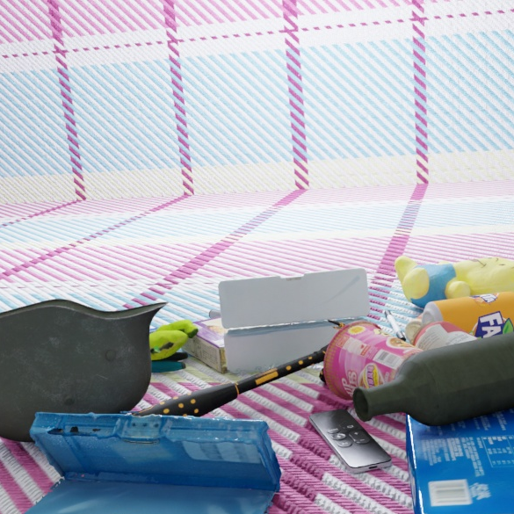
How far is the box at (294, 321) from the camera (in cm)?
106.6
